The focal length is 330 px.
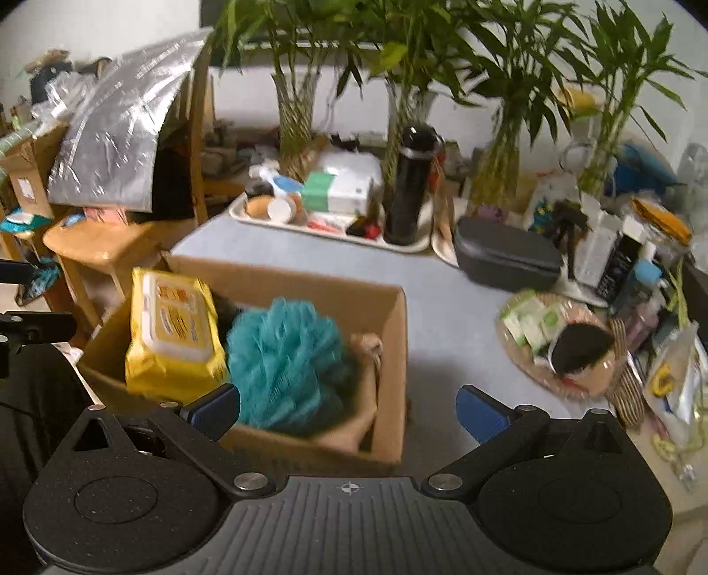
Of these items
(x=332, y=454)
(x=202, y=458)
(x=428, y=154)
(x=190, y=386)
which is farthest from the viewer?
(x=428, y=154)

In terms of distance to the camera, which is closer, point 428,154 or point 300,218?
point 428,154

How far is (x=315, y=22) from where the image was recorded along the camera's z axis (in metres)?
0.446

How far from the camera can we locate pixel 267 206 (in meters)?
0.632

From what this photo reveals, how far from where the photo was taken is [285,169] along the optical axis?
747 mm

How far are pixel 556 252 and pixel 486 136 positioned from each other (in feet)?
2.241

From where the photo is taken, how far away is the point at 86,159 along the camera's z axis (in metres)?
0.628

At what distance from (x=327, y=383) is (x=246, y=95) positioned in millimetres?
1351

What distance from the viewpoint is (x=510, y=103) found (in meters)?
0.527

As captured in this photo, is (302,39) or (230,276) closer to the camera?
(230,276)

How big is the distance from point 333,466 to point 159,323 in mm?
165

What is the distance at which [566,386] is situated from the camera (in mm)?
403

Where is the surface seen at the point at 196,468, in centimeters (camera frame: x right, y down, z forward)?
(-3.3, 3.5, 6.1)

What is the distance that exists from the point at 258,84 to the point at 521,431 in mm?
1438

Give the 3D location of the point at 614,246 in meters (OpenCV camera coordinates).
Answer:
(0.526, -0.123, 0.498)

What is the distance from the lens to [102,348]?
0.234 meters

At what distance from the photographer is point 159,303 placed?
242 mm

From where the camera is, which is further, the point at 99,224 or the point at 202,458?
the point at 99,224

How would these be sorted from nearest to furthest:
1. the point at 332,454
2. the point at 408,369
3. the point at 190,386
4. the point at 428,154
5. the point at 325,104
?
the point at 332,454, the point at 190,386, the point at 408,369, the point at 428,154, the point at 325,104

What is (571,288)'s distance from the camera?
590mm

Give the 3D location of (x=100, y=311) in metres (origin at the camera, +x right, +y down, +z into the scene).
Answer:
(-0.947, 0.012, 1.011)

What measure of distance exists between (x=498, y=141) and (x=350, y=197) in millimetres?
351

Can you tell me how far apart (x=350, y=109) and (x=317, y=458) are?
1.236 metres
